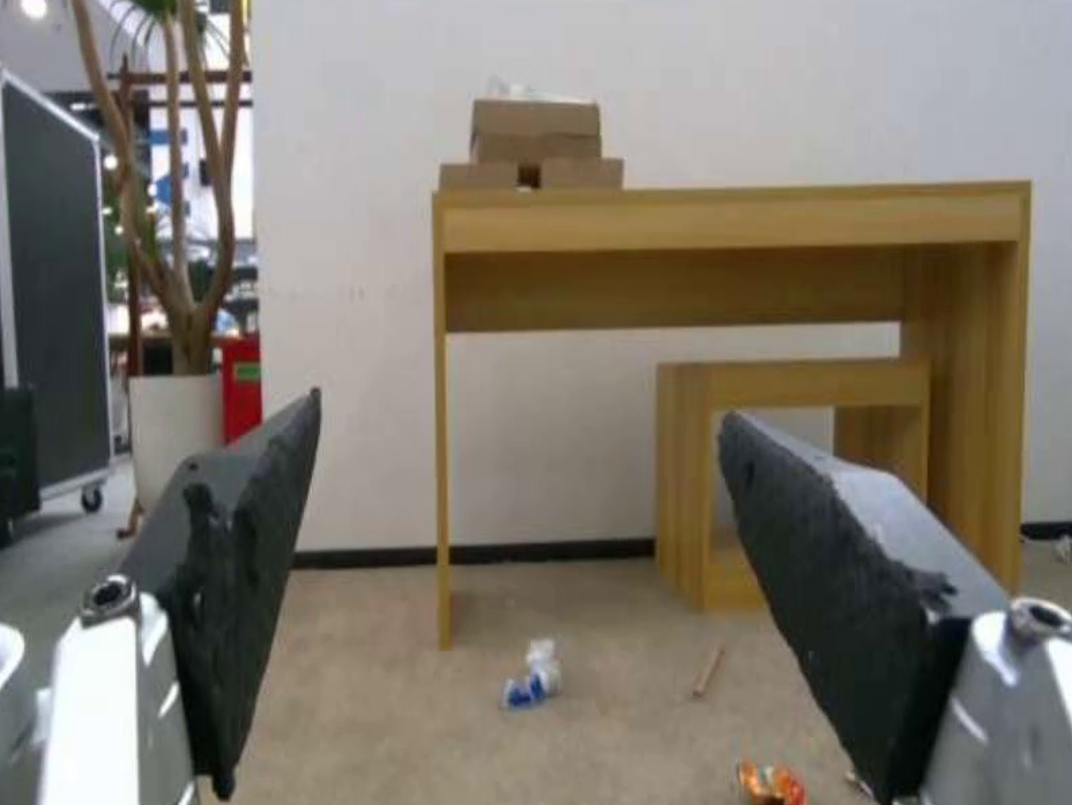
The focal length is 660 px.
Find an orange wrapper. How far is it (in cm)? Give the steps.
Location: (772, 788)
Opposite edges: (741, 788), (806, 798)
Apparent span = √((806 - 741)² + (798 - 788)²) = 66 px
Actual span ≈ 9.0 cm
Distance from the camera = focal length × actual span / apparent span = 660 × 9.0 / 66 = 90.0 cm
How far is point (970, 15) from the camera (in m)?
2.030
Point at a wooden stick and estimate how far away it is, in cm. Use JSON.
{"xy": [709, 667], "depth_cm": 130.8}
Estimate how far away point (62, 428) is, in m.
2.587
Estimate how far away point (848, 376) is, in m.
1.607
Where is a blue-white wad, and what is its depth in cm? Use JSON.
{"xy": [531, 676], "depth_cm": 122.9}
